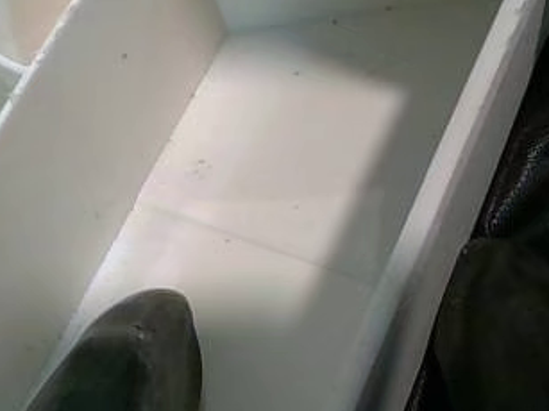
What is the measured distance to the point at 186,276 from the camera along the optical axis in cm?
12.1

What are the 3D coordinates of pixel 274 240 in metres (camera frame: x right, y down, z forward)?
(0.000, 0.006, 0.120)

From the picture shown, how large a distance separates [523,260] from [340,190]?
38mm

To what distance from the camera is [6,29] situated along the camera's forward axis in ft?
0.44

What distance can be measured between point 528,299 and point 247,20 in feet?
0.29

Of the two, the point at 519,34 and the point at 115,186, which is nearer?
the point at 519,34

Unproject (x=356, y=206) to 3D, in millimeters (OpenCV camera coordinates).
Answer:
(13, 0, 119)

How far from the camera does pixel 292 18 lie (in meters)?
0.15

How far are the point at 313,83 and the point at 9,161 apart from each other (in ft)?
0.19

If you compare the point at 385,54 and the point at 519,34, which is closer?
the point at 519,34

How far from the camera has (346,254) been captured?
0.12 metres

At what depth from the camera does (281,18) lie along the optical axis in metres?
0.15

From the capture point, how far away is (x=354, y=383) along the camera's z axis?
69 millimetres

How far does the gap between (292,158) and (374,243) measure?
2.3 cm

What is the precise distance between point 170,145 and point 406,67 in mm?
46

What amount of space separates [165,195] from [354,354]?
0.07m

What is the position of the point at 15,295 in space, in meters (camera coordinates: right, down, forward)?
(-0.039, 0.014, 0.107)

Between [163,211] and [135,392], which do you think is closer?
[135,392]

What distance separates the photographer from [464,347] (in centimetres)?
8.7

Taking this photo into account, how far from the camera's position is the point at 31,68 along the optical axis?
0.11 metres

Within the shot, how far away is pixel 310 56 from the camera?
14.1 cm
